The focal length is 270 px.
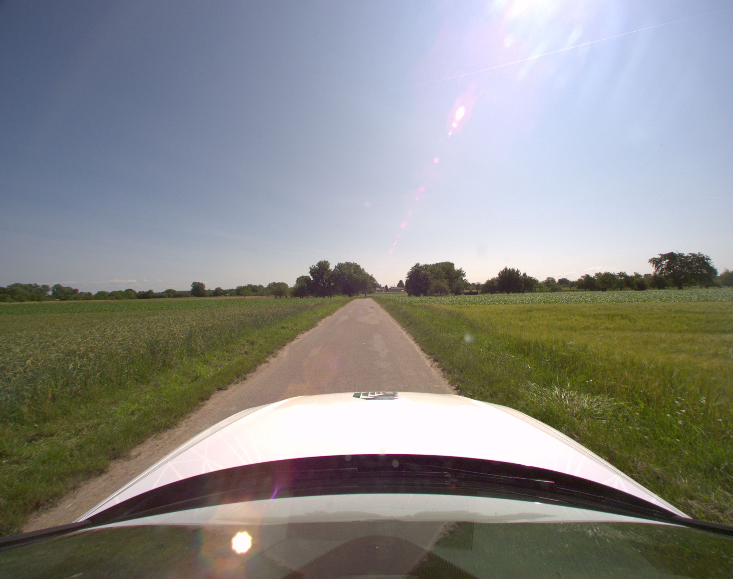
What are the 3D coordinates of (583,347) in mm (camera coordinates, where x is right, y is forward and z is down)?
(3839, 4969, 1059)

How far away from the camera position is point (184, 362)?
233 inches

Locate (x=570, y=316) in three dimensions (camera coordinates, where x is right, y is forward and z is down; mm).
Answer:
(9517, 13126, 1349)

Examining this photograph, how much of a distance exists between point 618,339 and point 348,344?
731cm

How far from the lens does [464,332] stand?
25.2 feet

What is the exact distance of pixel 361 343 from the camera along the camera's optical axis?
7.91m

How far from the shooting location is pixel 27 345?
782 centimetres

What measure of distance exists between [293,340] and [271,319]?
443 centimetres

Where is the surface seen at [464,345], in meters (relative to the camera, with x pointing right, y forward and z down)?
(2.17, 6.43, 1.32)

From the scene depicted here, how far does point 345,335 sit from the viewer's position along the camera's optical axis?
921cm

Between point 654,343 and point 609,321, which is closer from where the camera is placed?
point 654,343

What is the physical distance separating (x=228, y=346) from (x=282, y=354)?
63.0 inches

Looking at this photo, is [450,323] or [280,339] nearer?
[280,339]

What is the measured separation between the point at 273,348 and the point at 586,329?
1098 cm

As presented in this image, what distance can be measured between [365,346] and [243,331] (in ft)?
16.5

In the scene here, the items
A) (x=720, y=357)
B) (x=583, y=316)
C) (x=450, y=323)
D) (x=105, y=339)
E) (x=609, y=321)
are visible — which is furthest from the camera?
(x=583, y=316)

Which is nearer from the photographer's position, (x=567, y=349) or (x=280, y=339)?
(x=567, y=349)

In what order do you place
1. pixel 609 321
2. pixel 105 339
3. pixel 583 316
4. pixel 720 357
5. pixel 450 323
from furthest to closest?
pixel 583 316 > pixel 609 321 > pixel 450 323 > pixel 105 339 > pixel 720 357

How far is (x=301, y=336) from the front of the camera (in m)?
9.63

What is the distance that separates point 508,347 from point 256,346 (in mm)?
6507

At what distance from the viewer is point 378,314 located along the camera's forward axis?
56.2 feet

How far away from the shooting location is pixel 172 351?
19.6 ft

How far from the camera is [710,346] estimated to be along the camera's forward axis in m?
6.52
